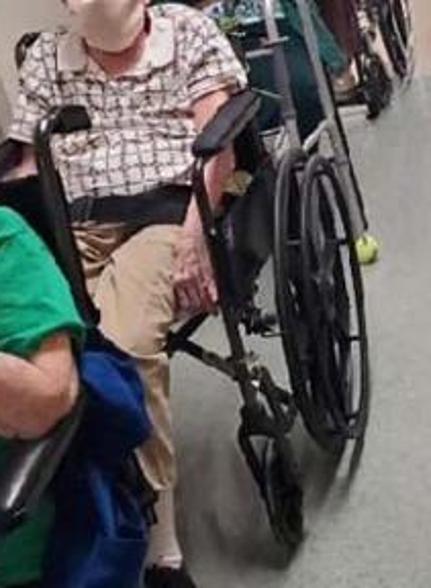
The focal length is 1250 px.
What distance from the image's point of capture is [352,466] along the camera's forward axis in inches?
88.3

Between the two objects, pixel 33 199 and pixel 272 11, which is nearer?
pixel 33 199

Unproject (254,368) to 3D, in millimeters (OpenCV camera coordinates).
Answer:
(63, 121, 2050)

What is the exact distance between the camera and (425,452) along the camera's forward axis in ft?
7.31

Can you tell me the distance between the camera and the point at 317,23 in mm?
3239

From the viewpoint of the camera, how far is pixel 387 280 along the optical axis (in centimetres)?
287

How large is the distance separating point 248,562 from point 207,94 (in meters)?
0.80

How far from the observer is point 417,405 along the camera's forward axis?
7.78ft

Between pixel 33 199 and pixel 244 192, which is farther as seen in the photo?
pixel 244 192

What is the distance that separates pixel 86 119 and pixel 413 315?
1276 mm

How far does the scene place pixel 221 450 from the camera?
2.44 meters

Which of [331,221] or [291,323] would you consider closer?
[291,323]

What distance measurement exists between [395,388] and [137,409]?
1150mm

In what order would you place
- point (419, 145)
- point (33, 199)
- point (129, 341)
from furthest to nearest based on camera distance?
point (419, 145), point (129, 341), point (33, 199)

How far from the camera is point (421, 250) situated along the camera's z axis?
2.97 metres

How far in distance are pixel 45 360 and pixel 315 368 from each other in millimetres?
913

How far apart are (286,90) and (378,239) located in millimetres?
742

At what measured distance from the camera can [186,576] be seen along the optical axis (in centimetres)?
198

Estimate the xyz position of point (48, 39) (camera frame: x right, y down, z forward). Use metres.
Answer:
(-0.31, -0.47, 2.26)

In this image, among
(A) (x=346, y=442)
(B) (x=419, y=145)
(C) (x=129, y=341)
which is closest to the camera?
(C) (x=129, y=341)

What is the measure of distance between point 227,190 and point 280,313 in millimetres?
288

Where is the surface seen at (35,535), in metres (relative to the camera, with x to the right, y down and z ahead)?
(-0.19, 0.26, 1.34)

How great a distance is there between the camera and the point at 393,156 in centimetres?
360
